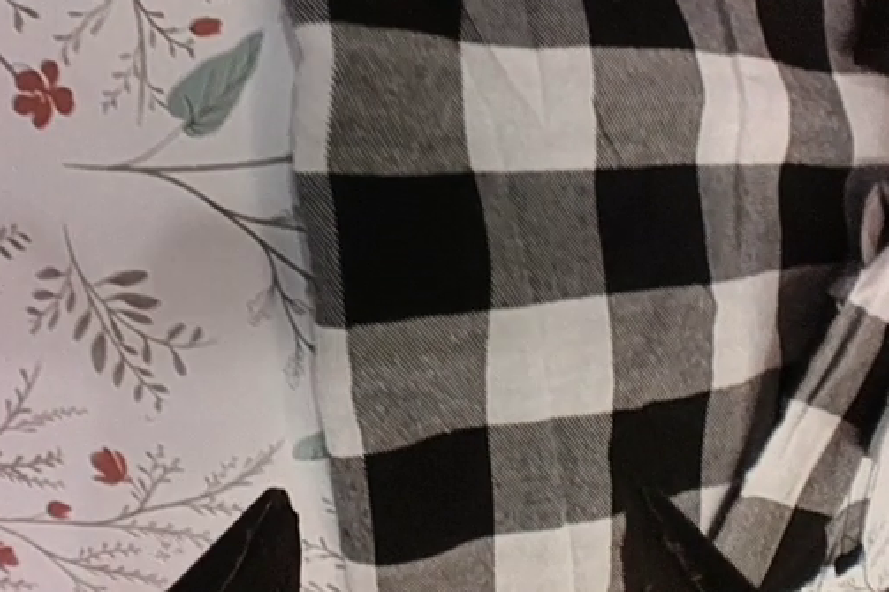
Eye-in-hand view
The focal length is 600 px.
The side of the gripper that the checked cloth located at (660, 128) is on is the right.
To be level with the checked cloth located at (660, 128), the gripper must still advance 0.12 m.
